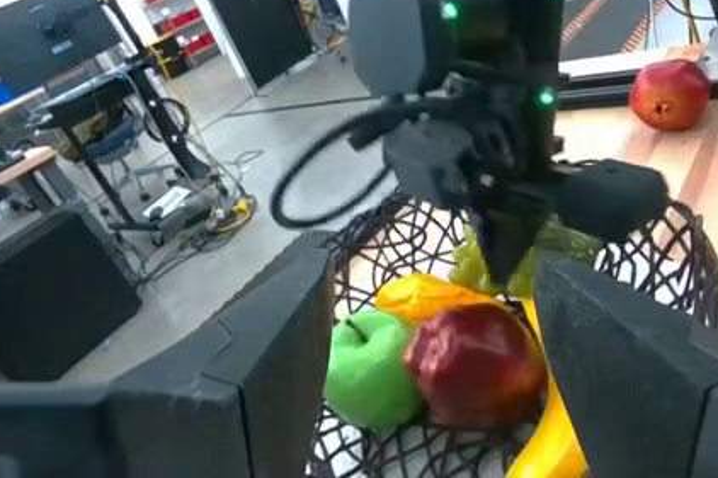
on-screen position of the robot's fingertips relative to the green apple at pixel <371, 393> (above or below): Above.
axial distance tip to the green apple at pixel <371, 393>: 20 centimetres.
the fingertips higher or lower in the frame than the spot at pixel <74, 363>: Higher.
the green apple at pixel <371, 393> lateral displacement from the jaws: Left 2 centimetres.
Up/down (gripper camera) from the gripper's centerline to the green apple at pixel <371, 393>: Down.
